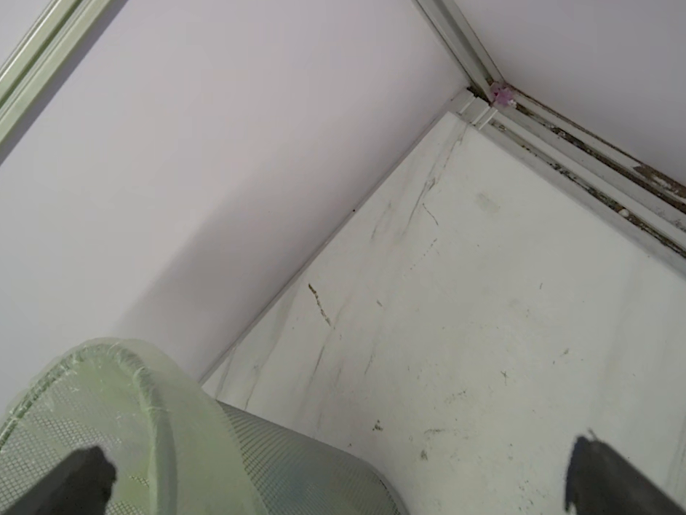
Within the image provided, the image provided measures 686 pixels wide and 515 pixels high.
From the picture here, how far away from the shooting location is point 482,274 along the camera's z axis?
501 mm

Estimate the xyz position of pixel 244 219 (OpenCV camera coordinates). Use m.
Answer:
(-0.123, -0.047, 0.608)

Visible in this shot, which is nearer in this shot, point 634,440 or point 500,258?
point 634,440

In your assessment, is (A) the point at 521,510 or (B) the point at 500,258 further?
(B) the point at 500,258

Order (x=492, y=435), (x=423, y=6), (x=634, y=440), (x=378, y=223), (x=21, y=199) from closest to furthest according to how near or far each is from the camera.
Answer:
(x=634, y=440)
(x=492, y=435)
(x=21, y=199)
(x=423, y=6)
(x=378, y=223)

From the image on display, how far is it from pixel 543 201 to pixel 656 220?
0.312ft

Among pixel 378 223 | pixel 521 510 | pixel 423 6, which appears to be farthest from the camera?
pixel 378 223

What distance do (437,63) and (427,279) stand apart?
0.256 m

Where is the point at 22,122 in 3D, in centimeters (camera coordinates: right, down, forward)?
(-29.3, -11.6, 42.8)

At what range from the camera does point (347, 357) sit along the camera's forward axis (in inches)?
22.30

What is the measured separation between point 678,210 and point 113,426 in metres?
0.524

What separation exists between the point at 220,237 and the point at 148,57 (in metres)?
0.224

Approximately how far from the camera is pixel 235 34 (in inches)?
18.47

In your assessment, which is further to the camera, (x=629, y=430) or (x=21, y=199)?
(x=21, y=199)

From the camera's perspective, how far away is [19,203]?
47.6 cm

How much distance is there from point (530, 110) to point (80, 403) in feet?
1.801

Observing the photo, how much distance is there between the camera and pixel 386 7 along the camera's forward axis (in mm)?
523

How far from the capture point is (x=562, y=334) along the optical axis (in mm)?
436

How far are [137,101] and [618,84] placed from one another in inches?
17.34

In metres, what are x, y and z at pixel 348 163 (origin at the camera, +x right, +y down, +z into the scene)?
(0.007, -0.117, 0.626)

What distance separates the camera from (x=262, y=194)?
59.7 cm

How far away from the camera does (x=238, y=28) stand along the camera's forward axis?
1.530 ft

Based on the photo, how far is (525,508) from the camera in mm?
411
